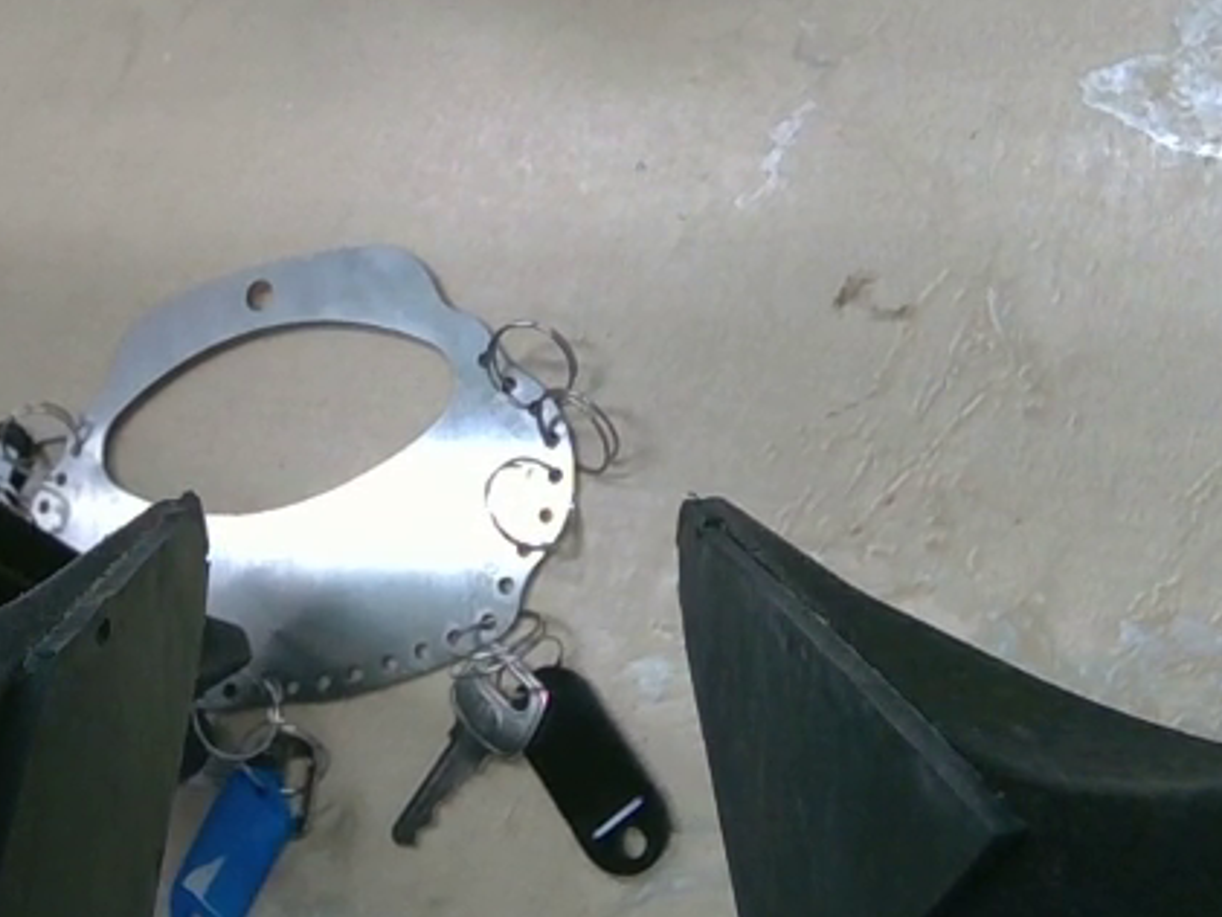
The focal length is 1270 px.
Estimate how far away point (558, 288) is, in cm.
32.0
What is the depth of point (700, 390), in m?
0.295
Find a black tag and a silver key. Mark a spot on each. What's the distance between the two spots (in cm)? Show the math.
Black tag: at (593, 776), depth ≈ 27.9 cm
Silver key: at (500, 712), depth ≈ 29.4 cm
Difference across the image ≈ 2.2 cm
Depth difference = 29.4 − 27.9 = 1.5 cm
Straight-line distance = √(difference across the image² + depth difference²) = √(2.2² + 1.5²) = 2.7 cm
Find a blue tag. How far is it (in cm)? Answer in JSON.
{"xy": [251, 822], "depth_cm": 31.3}
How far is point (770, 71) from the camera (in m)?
0.310
